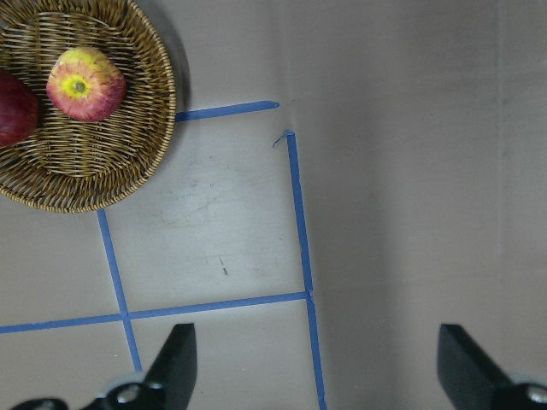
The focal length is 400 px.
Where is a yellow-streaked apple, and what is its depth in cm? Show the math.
Pixel: (86, 84)
Edge pixels: (65, 113), (107, 57)
Apparent size = sqrt((107 - 65)**2 + (113 - 57)**2) = 70 px
Real size ~ 7.0 cm
Depth = focal length * real size / apparent size = 400 * 7.0 / 70 = 40.0 cm
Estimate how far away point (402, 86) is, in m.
0.438
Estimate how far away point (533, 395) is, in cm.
9.8
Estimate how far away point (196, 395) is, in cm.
53.0
